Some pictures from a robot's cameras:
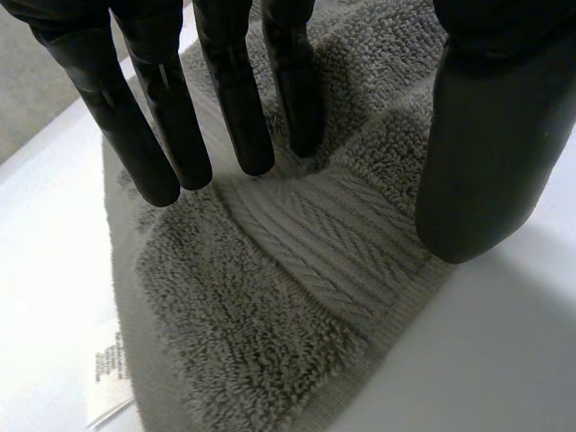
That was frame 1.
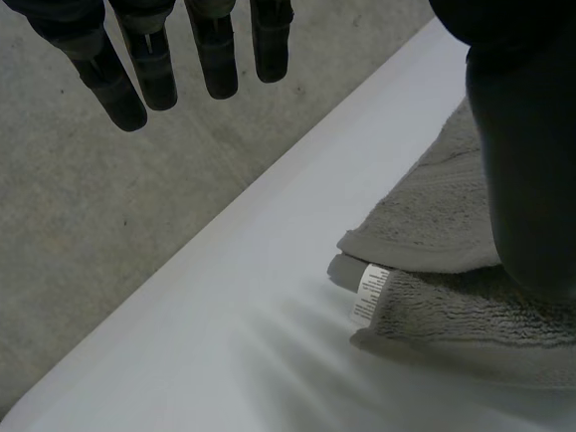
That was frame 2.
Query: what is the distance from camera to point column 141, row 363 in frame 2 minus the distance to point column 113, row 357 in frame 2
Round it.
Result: My estimate is -7 cm.
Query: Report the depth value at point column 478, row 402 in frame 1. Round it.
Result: Approximately 12 cm.
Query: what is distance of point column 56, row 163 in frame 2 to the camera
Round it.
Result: Somewhere near 62 cm.
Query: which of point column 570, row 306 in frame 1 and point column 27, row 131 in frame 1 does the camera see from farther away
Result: point column 27, row 131 in frame 1
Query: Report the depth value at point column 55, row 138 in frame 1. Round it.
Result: Its depth is about 51 cm.
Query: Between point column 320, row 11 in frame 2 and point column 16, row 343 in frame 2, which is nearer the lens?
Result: Should be point column 16, row 343 in frame 2.
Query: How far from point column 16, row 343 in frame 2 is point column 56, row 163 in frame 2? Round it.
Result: ~30 cm
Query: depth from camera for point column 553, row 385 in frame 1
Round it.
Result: Around 11 cm.
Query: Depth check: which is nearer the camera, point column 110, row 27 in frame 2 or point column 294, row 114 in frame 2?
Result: Point column 110, row 27 in frame 2 sits closer.
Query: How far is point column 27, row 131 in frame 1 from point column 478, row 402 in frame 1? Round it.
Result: Looks like 71 cm.
